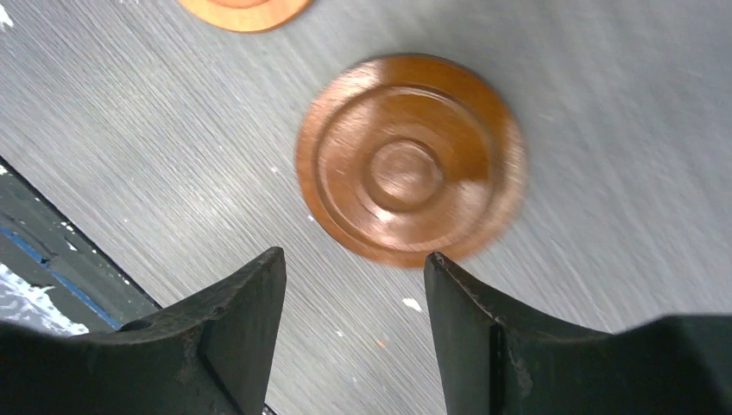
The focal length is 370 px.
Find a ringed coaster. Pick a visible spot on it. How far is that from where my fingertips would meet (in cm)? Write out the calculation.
Where the fingertips would meet: at (354, 257), depth ≈ 14.9 cm
Ringed coaster: at (410, 156), depth ≈ 17.6 cm
Ahead = object depth - fingertip depth = 17.6 - 14.9 = 2.7 cm
Right of the fingertips ≈ 2.6 cm
Down from the fingertips ≈ -4.4 cm
Distance = √(ahead² + right² + down²) = √(2.7² + 2.6² + (-4.4)²) = 5.8 cm
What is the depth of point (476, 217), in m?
0.182
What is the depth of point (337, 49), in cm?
16.7
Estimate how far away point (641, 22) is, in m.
0.136
